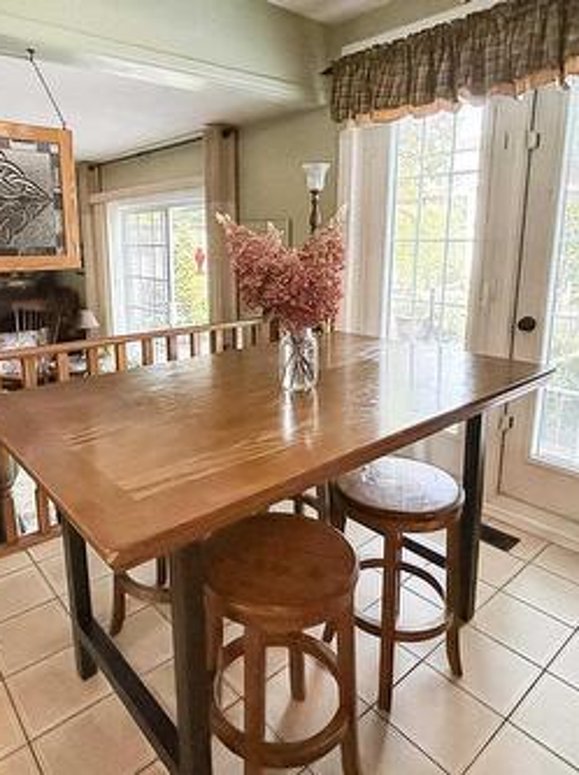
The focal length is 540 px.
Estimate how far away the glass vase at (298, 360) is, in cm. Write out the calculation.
Edges: (298, 329), (298, 391)
Actual size ≈ 18.5 cm
Size in the image = 391 − 329 = 62 px
Distance = focal length × actual size / size in the image = 540 × 18.5 / 62 = 161.1 cm
